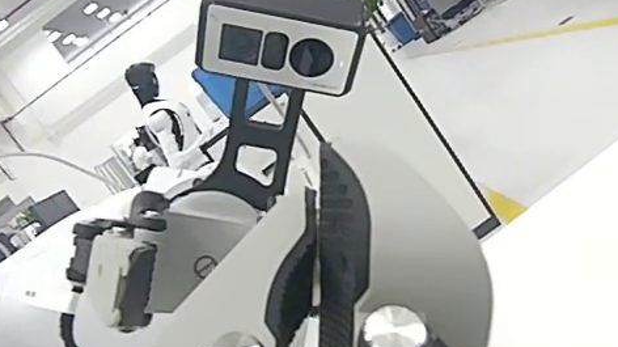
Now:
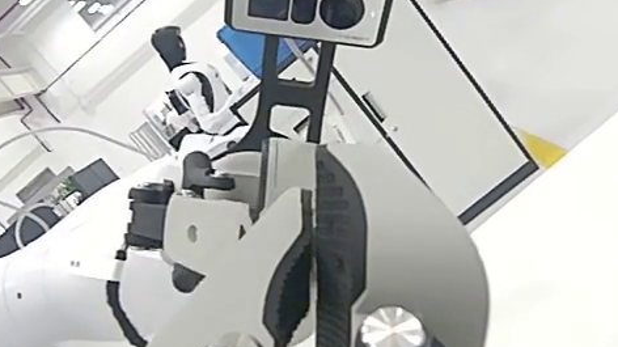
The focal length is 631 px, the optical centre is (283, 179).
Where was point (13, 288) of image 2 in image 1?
out of view
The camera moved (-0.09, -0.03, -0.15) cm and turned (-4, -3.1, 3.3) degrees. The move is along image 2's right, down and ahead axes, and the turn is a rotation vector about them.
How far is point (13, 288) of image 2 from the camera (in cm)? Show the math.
Match in image 1: out of view, so can't triangulate
Depth ≈ 48.6 cm
